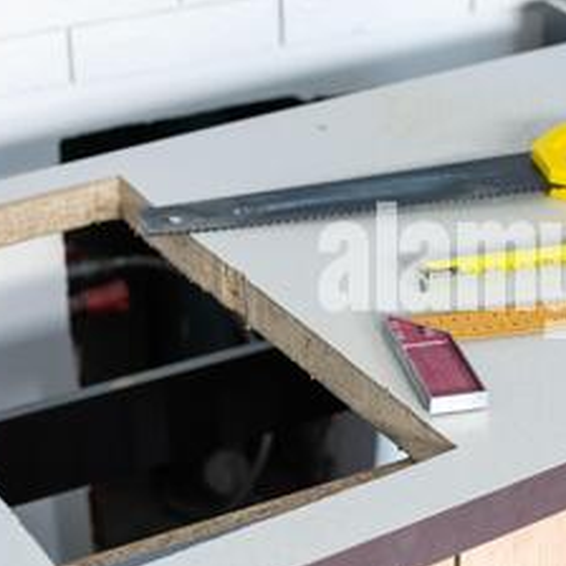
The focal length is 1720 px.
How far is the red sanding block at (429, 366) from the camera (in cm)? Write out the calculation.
Edges: (404, 318), (455, 414)
Actual span ≈ 8.2 cm
Apparent span = √((455 - 404)² + (414 - 318)²) = 109 px
Distance = focal length × actual span / apparent span = 1720 × 8.2 / 109 = 129.4 cm
